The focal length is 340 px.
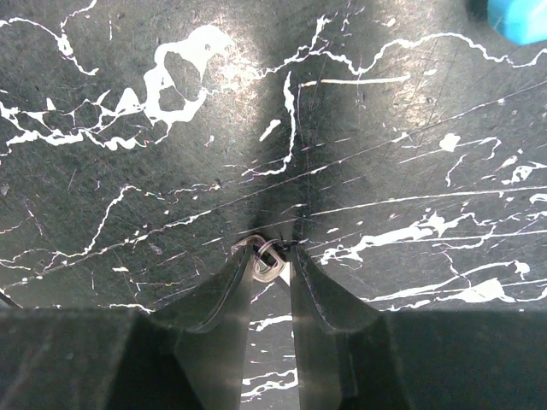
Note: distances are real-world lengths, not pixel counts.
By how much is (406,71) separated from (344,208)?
5.6 cm

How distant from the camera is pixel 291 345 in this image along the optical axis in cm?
19.6

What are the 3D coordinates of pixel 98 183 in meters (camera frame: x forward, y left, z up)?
(0.149, 0.078, 0.011)

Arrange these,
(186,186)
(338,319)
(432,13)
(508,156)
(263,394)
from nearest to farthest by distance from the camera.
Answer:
(338,319)
(432,13)
(508,156)
(186,186)
(263,394)

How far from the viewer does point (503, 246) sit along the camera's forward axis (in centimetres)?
14.0

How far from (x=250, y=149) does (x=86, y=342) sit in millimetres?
105

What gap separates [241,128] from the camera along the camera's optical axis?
126 millimetres

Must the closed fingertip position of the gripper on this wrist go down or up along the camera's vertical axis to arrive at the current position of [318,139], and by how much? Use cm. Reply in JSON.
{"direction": "up", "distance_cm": 4.5}

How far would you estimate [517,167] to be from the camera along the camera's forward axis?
12.0cm

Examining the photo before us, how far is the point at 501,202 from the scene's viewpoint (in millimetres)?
129

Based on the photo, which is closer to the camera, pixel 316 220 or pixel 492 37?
pixel 492 37

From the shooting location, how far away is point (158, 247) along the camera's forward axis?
0.543 feet

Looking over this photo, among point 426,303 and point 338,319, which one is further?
point 426,303

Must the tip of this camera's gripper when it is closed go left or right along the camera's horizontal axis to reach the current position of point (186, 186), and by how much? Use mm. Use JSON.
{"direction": "left", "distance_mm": 36}

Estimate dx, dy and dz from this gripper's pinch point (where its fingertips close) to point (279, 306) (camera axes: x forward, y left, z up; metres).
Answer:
(0.028, -0.005, -0.032)

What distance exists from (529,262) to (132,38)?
180mm

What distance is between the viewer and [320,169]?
0.131 m

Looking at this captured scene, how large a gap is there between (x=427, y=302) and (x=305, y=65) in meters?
0.125

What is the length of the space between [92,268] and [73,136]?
7.8cm

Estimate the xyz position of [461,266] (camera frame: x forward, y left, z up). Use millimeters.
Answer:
(148, -83, -26)

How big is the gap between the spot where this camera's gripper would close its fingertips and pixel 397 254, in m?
0.057

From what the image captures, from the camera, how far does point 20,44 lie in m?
0.119

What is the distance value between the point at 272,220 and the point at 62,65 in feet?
0.326

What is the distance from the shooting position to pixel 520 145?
0.116 m

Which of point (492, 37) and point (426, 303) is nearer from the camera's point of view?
point (492, 37)

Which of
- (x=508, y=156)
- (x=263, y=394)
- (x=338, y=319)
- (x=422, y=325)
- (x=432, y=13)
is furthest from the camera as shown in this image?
(x=263, y=394)

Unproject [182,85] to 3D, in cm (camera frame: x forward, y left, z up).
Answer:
(12.0, 3.3, 4.4)
